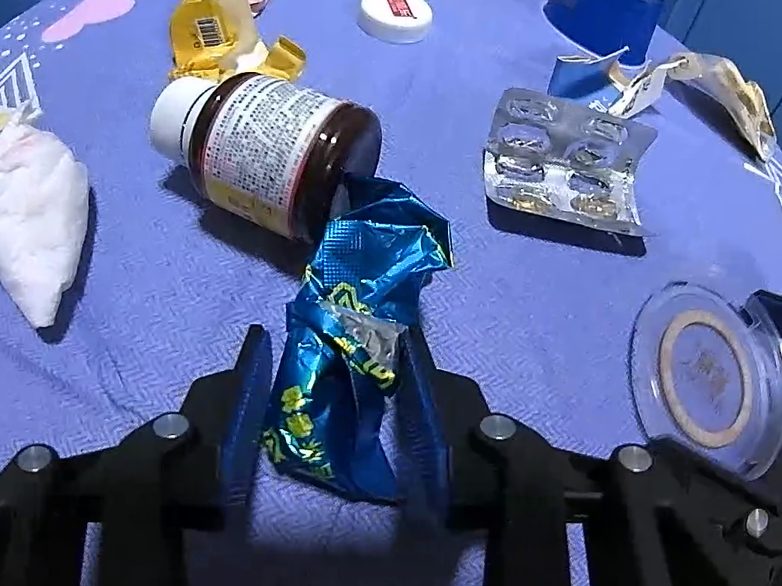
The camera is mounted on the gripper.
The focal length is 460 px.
To fit around the dark bottle at (267, 147), the fingers should spread 4.1 centimeters.
Between the dark bottle at (267, 147) and the blue tin at (605, 4), the nearer to the camera turns out to be the dark bottle.
The small white cap at (175, 109) appears at a camera distance of 13.3 centimeters.
In this image, the depth of the foil blister pack at (563, 160) is roughly 17.4 centimeters.
